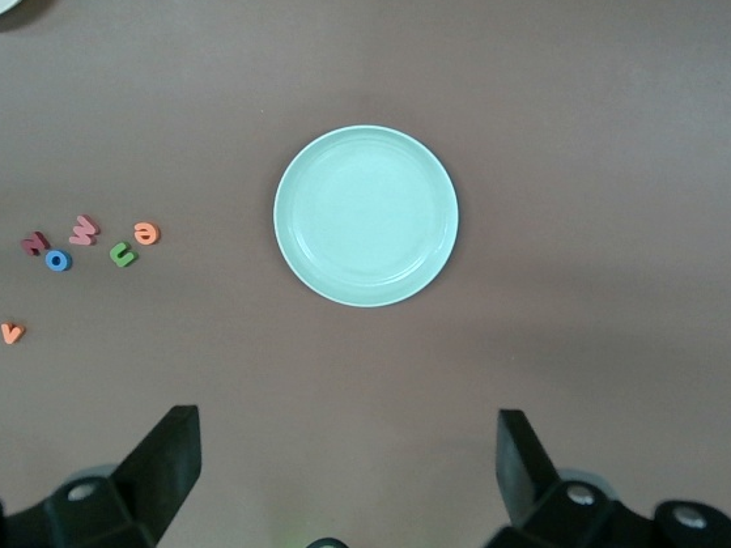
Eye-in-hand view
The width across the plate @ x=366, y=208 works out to 19.9 centimeters.
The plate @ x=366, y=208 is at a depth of 56.4 centimeters.
